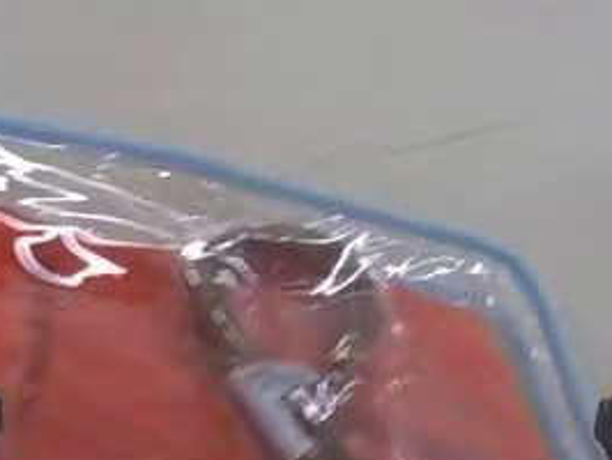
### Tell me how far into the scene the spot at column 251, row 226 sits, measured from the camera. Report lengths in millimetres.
278 millimetres

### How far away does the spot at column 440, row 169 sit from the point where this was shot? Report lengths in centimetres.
34 centimetres

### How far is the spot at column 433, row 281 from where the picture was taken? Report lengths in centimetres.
28 centimetres

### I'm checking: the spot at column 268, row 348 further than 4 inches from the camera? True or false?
True

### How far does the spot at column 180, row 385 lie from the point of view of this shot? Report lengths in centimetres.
21 centimetres

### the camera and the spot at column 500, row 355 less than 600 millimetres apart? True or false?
True

